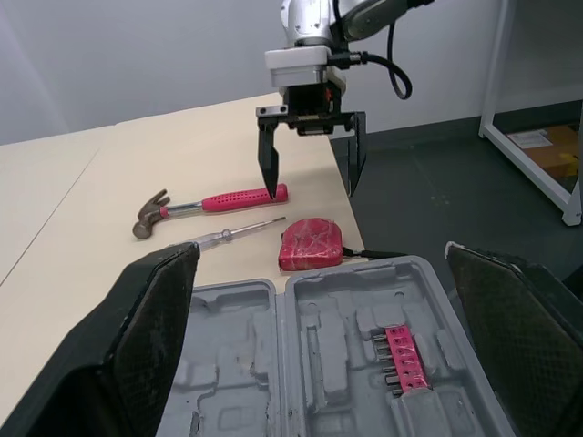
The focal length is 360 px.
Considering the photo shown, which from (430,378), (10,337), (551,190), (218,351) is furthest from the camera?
(551,190)

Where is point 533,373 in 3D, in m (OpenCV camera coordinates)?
(0.045, 0.029, 0.067)

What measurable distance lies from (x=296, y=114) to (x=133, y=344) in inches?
11.03

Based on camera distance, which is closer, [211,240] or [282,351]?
[282,351]

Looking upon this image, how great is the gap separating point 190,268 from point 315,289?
20.8 centimetres

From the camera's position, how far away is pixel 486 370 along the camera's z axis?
8.3 centimetres

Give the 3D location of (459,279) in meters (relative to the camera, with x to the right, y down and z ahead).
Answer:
(0.045, 0.016, 0.096)

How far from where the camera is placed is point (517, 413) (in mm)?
71

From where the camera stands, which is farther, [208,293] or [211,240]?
[211,240]

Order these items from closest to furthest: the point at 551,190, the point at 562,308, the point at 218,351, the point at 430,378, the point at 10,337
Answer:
the point at 562,308
the point at 430,378
the point at 218,351
the point at 10,337
the point at 551,190

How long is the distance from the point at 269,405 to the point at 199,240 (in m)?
0.187

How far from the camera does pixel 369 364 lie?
0.785 ft

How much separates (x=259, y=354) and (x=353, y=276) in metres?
0.096

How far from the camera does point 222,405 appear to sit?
235mm

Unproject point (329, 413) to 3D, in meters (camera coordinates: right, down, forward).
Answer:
(0.022, 0.122, 0.220)

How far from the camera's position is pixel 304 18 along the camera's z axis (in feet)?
1.008

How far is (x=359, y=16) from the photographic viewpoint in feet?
1.009

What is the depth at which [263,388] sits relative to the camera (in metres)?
0.240

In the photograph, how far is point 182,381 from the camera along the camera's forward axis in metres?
0.247

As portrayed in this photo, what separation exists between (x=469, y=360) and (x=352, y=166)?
0.604ft

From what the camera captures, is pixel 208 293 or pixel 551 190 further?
pixel 551 190

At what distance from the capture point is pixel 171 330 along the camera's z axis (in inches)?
2.98

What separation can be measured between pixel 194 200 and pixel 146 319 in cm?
38.6
